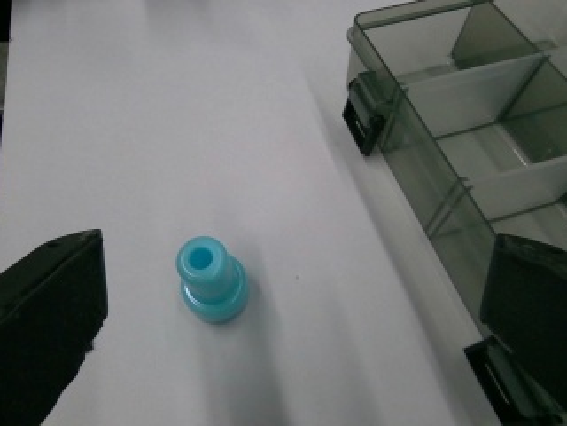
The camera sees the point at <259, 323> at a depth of fifteen centimetres.
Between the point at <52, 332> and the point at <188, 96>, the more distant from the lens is the point at <188, 96>.
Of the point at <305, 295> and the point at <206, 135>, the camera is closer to the point at <305, 295>.
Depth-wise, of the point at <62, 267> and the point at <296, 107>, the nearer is the point at <62, 267>.
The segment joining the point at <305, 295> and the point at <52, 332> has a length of eleven centimetres.
